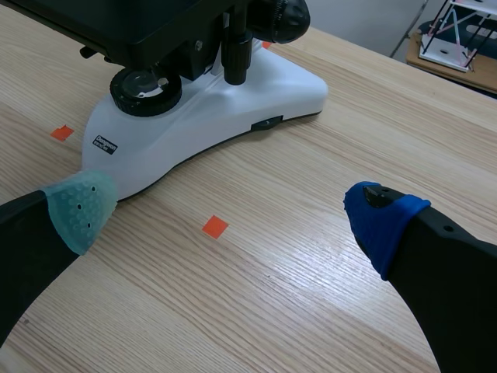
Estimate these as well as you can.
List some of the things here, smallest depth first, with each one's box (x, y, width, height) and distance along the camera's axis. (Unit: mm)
1. orange tape square: [203, 215, 26, 24], 301 mm
2. orange tape square: [50, 125, 24, 16], 346 mm

